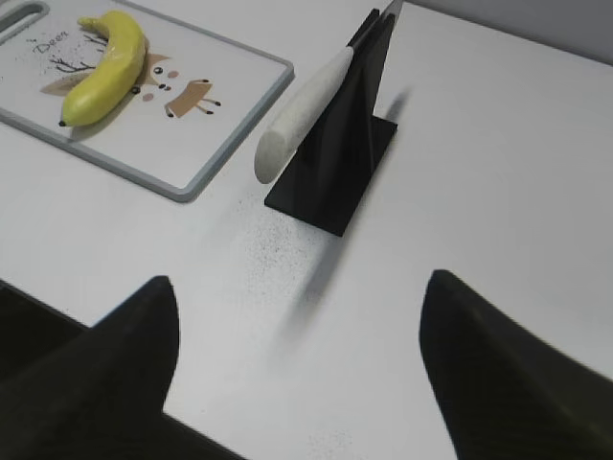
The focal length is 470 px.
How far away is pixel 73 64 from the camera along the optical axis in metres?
0.510

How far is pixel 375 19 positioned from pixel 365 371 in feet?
0.903

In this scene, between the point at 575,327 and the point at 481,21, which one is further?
the point at 481,21

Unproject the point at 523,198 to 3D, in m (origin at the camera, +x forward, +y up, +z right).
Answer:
(0.452, 0.013, 0.205)

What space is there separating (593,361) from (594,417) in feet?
1.175

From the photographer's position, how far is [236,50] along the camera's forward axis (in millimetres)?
543

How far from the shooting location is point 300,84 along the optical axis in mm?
527

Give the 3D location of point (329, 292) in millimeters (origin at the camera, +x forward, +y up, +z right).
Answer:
(381, -65, 17)

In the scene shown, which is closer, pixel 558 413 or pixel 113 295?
pixel 558 413

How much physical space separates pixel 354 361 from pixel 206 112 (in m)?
0.286

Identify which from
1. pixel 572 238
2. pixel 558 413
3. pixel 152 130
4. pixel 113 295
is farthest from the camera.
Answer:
pixel 152 130

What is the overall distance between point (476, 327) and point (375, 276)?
0.994 ft

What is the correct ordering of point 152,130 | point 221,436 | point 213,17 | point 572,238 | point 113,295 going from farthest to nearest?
point 213,17
point 152,130
point 572,238
point 113,295
point 221,436

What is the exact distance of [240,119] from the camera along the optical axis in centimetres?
48.0

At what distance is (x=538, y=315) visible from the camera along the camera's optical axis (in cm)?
38.2

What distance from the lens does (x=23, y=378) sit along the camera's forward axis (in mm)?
75

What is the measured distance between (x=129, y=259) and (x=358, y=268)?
18.9 cm

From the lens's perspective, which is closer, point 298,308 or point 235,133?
point 298,308

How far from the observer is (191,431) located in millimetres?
315

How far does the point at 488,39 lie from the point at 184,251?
460 mm

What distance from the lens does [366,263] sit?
40.0cm

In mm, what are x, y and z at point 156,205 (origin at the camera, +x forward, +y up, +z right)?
(419, 6, -135)

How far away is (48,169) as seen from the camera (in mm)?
434
